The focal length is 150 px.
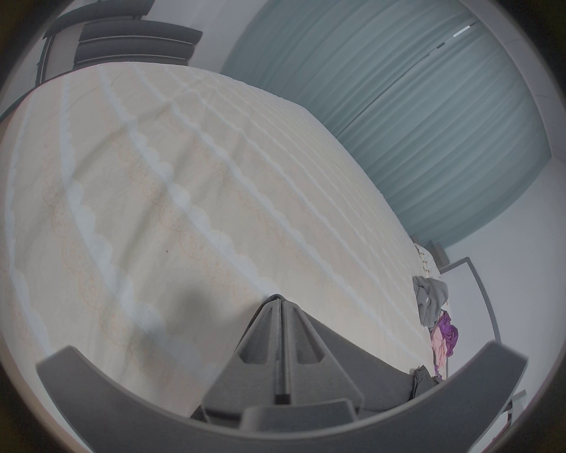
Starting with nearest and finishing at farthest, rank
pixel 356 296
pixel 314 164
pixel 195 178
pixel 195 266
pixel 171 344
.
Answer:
pixel 171 344 → pixel 195 266 → pixel 195 178 → pixel 356 296 → pixel 314 164

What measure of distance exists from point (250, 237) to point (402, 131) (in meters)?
1.60

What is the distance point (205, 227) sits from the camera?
0.12 meters

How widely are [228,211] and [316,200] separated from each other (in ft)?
0.55

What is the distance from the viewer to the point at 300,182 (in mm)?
257

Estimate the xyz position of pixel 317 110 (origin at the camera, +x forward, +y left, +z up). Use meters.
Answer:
(1.191, -0.330, 1.079)

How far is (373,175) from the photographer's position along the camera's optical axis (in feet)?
4.25

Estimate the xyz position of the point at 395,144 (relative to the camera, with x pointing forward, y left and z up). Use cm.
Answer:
(106.4, -100.9, 72.7)

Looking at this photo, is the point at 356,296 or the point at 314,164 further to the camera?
the point at 314,164

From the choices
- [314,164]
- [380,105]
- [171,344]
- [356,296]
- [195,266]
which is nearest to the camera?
[171,344]

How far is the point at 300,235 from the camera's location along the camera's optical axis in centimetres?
18.8

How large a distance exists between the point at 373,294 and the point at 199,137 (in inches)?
14.21

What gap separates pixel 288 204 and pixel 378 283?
243 mm

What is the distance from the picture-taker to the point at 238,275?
11.7cm

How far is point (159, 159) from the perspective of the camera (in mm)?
116

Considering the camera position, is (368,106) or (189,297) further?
(368,106)

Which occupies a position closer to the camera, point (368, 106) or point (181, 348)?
point (181, 348)

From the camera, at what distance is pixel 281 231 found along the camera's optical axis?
0.564ft

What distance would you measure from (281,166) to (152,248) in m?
0.21

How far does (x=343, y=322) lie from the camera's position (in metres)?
0.16

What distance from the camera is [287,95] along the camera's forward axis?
120.7cm

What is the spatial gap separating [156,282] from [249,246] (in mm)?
80

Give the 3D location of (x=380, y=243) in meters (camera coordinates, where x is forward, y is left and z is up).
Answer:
(0.385, -0.278, -0.047)
